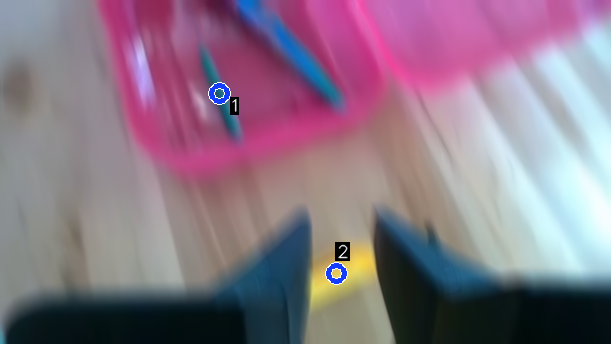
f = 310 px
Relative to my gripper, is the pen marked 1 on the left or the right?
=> left
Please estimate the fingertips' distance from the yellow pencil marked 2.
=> about 0.067 metres
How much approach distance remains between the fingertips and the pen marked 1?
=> about 0.107 metres
